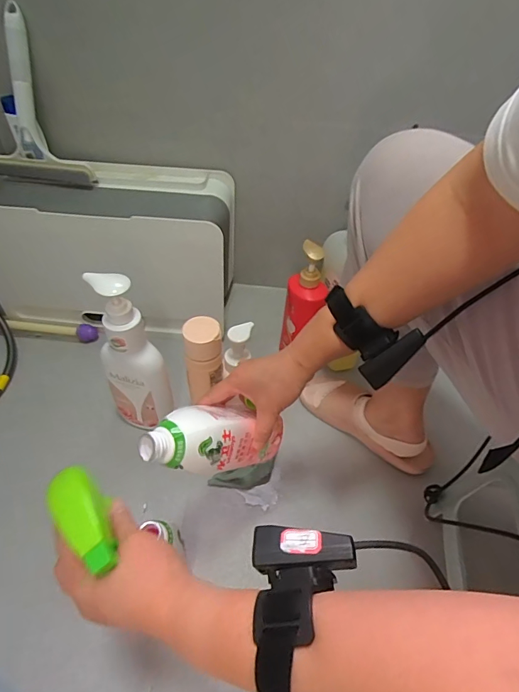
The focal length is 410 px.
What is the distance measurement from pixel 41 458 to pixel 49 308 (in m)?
0.321

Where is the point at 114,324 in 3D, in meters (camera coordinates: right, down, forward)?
(-0.198, -0.028, 0.552)

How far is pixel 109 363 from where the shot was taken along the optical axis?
0.618 meters

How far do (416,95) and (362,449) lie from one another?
625mm

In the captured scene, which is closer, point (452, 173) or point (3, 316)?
point (452, 173)

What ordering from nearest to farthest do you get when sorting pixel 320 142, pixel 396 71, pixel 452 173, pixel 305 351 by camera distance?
pixel 452 173
pixel 305 351
pixel 396 71
pixel 320 142

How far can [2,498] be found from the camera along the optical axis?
67.3 centimetres

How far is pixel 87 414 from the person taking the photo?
0.768 meters

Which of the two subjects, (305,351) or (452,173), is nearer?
(452,173)

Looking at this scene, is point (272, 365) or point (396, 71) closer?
point (272, 365)

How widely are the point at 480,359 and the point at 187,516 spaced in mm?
459

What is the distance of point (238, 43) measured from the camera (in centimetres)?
58.2

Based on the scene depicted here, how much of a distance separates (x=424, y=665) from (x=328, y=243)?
66.5cm

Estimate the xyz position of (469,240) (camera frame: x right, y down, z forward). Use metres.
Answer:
(0.167, -0.084, 0.340)

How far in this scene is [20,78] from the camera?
0.723m

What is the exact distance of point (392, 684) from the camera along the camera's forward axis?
18.3 cm

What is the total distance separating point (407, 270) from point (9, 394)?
74.4 centimetres

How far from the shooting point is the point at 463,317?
41.7 cm

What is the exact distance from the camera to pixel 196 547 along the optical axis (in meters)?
0.592

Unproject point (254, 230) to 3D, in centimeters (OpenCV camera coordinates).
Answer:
(-1.3, -25.5, 91.9)

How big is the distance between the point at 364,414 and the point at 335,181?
474 mm

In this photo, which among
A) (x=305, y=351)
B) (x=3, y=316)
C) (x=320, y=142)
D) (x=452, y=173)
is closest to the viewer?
(x=452, y=173)

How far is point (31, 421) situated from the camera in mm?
743
